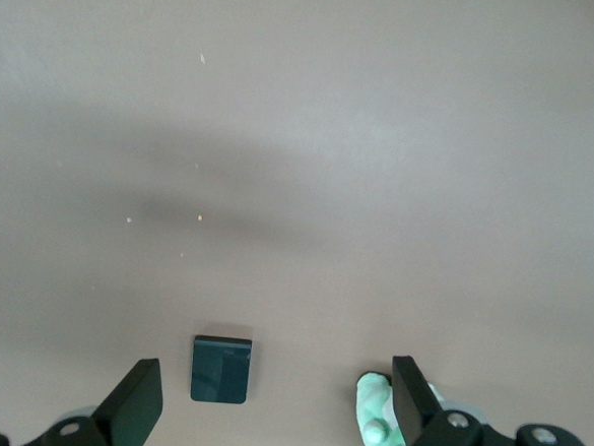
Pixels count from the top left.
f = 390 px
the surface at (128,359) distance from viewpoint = 499mm
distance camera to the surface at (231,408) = 518mm
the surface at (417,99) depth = 447mm
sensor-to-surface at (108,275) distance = 476mm
